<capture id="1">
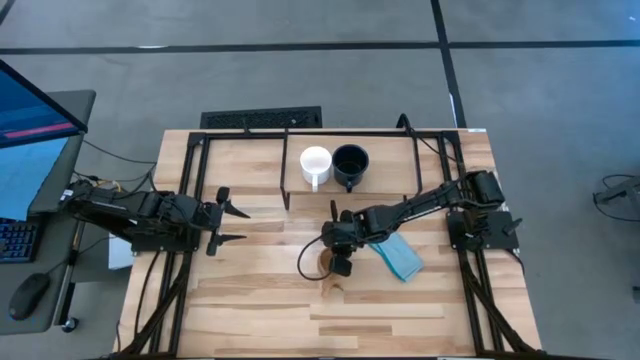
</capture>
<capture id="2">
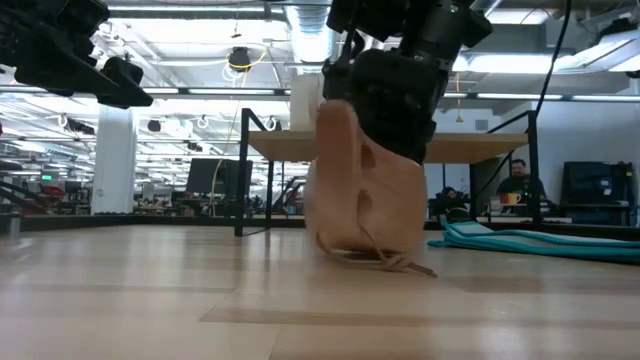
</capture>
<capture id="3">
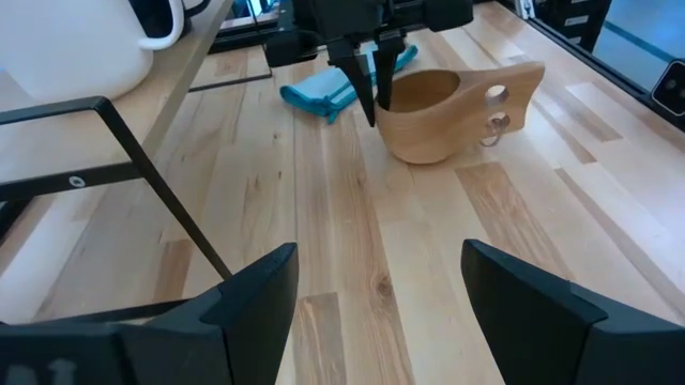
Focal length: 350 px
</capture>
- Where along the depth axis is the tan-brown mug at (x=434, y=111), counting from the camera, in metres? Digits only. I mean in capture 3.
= 0.311
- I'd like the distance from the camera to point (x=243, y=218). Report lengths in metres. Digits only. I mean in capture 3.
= 0.349
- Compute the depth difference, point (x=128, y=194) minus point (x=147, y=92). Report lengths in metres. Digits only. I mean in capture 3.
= 0.167
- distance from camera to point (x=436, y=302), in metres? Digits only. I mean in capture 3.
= 0.259
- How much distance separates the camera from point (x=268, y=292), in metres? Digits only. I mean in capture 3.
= 0.078
